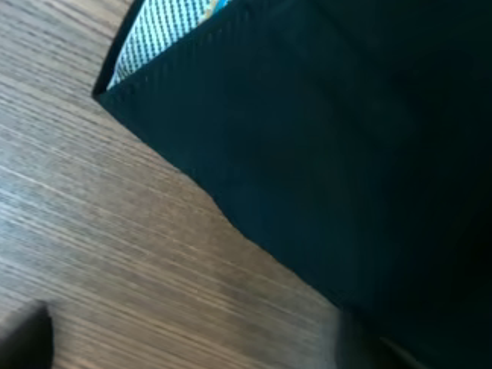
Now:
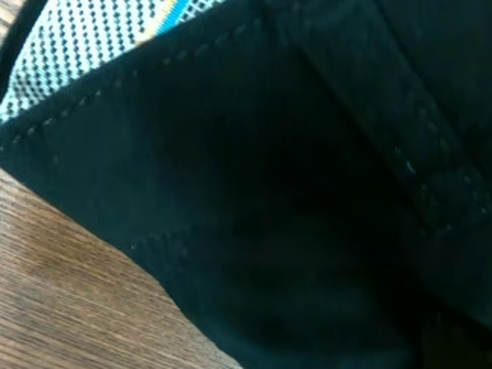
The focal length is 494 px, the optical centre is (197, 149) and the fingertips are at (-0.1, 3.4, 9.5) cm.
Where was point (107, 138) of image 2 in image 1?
[170, 94]
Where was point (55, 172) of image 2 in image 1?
[141, 117]
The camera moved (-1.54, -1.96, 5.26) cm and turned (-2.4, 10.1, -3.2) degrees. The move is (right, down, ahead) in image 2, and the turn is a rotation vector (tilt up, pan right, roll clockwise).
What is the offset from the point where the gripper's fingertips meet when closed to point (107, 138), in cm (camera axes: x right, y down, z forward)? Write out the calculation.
In image 1: (170, 94)
Lens distortion: small
With the camera's turn undone = (170, 94) rotated by (2.4, -10.1, 3.2) degrees = (84, 67)
Parallax in y = 67 - 138 = -71 px
Pixels from centre = 67 - 149 = -82 px
Depth = (focal length * move down - pixels from centre * move ahead) / parallax = (494 * (-1.96) - (-82) * 5.26) / (-71) = (-968.24 - (-431.32)) / (-71) = -536.92 / (-71) = 7.6 cm
Right of the camera = (x - centre x) * depth / focal length = (107 - 197) * 7.6 / 494 = -1.4 cm
Down from the camera = (y - centre y) * depth / focal length = (138 - 149) * 7.6 / 494 = -0.2 cm
From the fingertips = (right, down, depth) - fingertips = (-1.4, -0.2, 7.6) - (-0.1, 3.4, 9.5) = (-1.3, -3.6, -1.9) cm
Would closing now pinch that exact spot? no
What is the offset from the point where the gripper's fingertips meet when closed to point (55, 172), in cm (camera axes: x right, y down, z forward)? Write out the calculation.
In image 1: (141, 117)
Lens distortion: small
With the camera's turn undone = (141, 117) rotated by (2.4, -10.1, 3.2) degrees = (52, 89)
Parallax in y = 89 - 172 = -83 px
Pixels from centre = 89 - 149 = -60 px
Depth = (focal length * move down - pixels from centre * move ahead) / parallax = (494 * (-1.96) - (-60) * 5.26) / (-83) = (-968.24 - (-315.6)) / (-83) = -652.64 / (-83) = 7.9 cm
Right of the camera = (x - centre x) * depth / focal length = (55 - 197) * 7.9 / 494 = -2.3 cm
Down from the camera = (y - centre y) * depth / focal length = (172 - 149) * 7.9 / 494 = 0.4 cm
From the fingertips = (right, down, depth) - fingertips = (-2.3, 0.4, 7.9) - (-0.1, 3.4, 9.5) = (-2.2, -3.0, -1.6) cm
Would closing now pinch that exact spot? no
